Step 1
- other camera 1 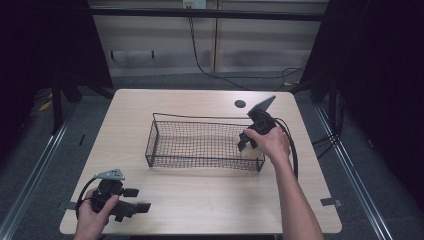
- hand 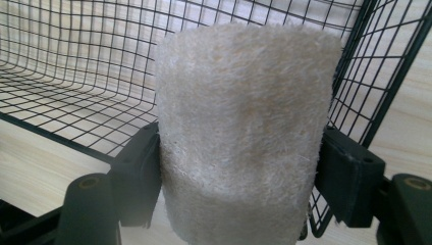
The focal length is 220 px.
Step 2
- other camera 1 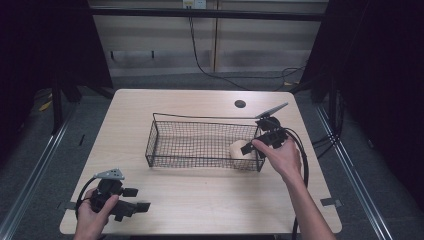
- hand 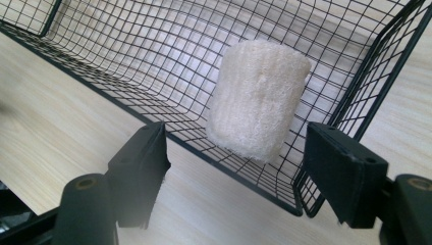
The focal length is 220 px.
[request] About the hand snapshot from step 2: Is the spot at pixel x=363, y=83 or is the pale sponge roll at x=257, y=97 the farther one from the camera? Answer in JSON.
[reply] {"estimate": "spot at pixel x=363, y=83"}
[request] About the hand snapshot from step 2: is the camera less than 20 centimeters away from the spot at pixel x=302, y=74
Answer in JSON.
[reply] {"estimate": true}
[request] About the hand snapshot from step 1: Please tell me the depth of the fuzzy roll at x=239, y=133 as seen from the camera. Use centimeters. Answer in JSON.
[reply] {"estimate_cm": 6.2}
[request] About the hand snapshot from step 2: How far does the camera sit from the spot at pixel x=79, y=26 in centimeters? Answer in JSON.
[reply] {"estimate_cm": 28.4}
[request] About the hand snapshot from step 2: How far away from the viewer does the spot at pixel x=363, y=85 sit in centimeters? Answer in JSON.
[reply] {"estimate_cm": 17.6}
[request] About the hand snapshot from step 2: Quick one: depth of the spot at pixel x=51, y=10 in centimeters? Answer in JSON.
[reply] {"estimate_cm": 29.0}
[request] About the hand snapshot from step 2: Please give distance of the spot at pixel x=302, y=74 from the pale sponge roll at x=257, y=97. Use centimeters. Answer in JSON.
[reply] {"estimate_cm": 3.6}
